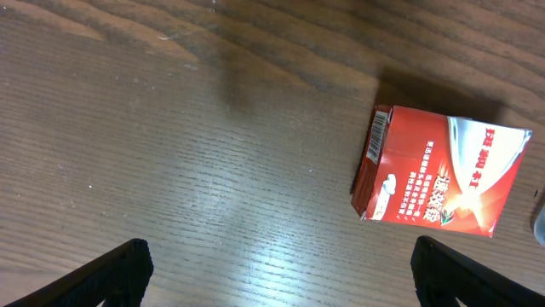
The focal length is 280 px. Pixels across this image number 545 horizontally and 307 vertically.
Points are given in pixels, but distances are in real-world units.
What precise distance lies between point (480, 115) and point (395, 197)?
0.09 meters

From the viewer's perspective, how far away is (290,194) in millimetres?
200

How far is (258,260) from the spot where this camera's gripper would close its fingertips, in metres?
0.13

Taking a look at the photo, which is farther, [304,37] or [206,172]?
[206,172]

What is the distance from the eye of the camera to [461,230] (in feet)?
0.56

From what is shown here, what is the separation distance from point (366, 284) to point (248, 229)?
0.346 ft

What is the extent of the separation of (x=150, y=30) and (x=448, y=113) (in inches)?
7.97

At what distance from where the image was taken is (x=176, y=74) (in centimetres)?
17.9

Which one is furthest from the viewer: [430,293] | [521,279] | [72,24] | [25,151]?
[521,279]

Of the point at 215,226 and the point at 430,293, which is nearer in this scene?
the point at 430,293

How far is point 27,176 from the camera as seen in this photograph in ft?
0.64

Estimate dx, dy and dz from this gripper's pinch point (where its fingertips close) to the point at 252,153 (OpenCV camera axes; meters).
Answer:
(-0.014, -0.034, 0.097)

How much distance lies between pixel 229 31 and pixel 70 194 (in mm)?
163

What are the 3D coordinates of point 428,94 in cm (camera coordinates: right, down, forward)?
(10.2, -4.0, 18.3)

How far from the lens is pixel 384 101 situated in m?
0.18

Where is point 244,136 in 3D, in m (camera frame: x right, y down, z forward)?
(-0.020, -0.012, 0.190)

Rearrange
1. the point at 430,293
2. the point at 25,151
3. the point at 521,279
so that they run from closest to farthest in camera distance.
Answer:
the point at 430,293 < the point at 25,151 < the point at 521,279

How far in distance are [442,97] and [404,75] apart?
3.1cm

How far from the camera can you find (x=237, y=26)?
172 millimetres

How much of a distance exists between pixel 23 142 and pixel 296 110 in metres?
0.19

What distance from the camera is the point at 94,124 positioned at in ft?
0.61

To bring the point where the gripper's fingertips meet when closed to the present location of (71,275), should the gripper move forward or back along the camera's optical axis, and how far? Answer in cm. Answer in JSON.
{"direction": "back", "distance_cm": 2.8}

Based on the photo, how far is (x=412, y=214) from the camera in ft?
0.55

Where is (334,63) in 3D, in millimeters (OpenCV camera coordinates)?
(38, -58, 178)

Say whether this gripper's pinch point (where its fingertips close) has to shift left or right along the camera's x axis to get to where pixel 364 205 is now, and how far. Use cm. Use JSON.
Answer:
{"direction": "right", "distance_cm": 5.7}

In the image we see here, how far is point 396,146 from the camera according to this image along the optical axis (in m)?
0.16
